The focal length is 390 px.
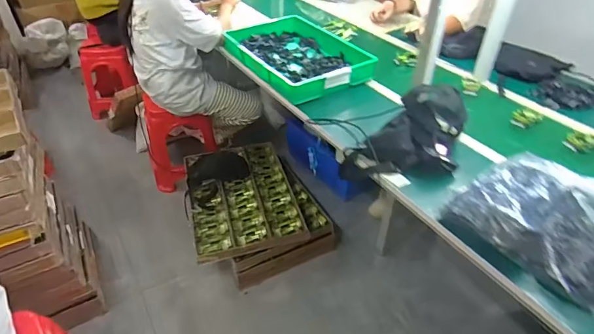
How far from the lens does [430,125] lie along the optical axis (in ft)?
3.415

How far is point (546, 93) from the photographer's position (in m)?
1.375

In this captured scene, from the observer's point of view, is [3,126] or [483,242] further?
[3,126]

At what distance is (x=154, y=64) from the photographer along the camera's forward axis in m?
1.687

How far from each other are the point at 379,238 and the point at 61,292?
126.0cm

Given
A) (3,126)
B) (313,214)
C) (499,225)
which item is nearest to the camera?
(499,225)

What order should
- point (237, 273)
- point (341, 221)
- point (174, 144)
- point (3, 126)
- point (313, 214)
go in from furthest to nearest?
point (174, 144) > point (341, 221) > point (313, 214) > point (237, 273) > point (3, 126)

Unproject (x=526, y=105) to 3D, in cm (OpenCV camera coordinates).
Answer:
(79.6, -21.2, 133.9)

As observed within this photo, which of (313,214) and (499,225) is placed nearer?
(499,225)

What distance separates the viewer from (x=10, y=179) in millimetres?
1080

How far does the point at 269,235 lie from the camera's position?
1.619m

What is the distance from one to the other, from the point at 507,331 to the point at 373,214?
2.392ft

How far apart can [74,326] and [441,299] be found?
5.095 feet

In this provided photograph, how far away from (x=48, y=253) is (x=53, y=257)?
0.073 feet

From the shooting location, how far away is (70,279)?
131.9cm

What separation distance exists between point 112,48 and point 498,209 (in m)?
2.432

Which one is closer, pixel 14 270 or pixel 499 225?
pixel 499 225

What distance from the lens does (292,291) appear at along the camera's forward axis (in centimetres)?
157.1

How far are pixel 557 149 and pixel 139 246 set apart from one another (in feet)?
5.328

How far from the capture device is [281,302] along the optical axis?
154.6cm

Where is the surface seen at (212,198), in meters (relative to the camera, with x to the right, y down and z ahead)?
(-0.386, 0.146, 1.771)

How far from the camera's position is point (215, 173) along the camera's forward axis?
1893mm

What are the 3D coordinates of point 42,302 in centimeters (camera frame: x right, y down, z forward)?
(-80.8, 43.1, 122.5)
